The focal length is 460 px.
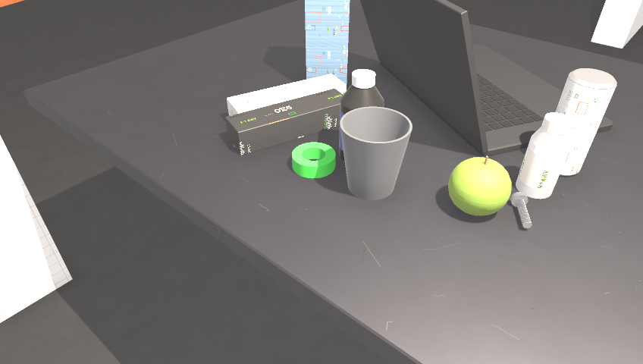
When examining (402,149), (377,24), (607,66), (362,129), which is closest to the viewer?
(402,149)

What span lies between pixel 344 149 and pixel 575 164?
31.0 cm

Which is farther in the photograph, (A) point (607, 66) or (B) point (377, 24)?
(A) point (607, 66)

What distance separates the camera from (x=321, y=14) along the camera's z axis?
72.9cm

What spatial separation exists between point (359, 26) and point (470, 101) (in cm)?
56.2

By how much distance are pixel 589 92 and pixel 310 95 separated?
1.239ft

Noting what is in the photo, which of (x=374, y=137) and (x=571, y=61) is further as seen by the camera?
(x=571, y=61)

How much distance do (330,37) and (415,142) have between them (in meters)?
0.230

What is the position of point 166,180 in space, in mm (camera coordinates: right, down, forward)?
(-206, -3, 604)

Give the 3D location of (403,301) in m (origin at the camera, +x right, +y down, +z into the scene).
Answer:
(0.080, 0.118, 0.449)

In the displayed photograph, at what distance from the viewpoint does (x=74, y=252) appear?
1378 mm

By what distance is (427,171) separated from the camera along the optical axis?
0.620 metres

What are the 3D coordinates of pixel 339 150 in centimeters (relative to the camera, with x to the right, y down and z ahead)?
(2.5, -4.5, 64.6)

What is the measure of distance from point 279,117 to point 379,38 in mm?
290

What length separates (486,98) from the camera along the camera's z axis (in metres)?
0.763

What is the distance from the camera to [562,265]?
0.487m

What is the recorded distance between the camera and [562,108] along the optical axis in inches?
22.44

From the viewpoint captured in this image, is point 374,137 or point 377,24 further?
point 377,24

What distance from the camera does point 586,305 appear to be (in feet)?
1.461

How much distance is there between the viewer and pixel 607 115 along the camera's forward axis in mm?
742

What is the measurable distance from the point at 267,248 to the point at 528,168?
33.3 cm

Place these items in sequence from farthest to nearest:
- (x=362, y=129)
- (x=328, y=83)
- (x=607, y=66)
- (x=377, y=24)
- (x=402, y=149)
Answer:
(x=607, y=66) > (x=377, y=24) > (x=328, y=83) > (x=362, y=129) > (x=402, y=149)

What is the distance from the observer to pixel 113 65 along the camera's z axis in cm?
90.0
